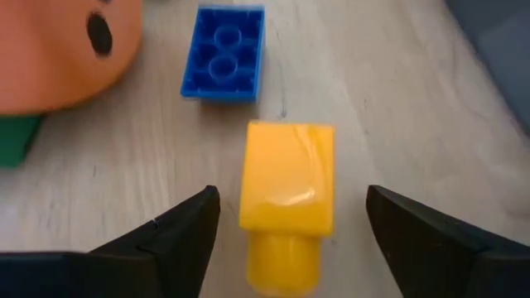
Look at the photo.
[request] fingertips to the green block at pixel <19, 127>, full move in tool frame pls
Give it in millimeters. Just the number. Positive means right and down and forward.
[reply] (-125, -22, 24)
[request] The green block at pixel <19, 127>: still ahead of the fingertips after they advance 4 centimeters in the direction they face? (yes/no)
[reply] No.
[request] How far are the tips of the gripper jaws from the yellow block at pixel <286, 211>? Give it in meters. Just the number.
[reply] 0.023
